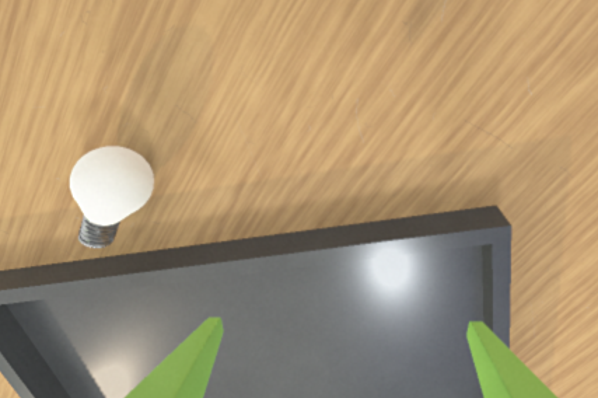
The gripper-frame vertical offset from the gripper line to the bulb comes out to 43 millimeters up.
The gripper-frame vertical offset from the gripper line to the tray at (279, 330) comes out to 52 millimeters down.
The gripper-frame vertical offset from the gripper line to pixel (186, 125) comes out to 61 millimeters up.
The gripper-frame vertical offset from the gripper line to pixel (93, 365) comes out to 82 millimeters down.
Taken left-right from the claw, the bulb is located 89 millimeters left.
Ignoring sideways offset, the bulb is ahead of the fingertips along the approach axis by 23 millimeters.
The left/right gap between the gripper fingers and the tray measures 36 millimeters left.
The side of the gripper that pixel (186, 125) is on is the left.
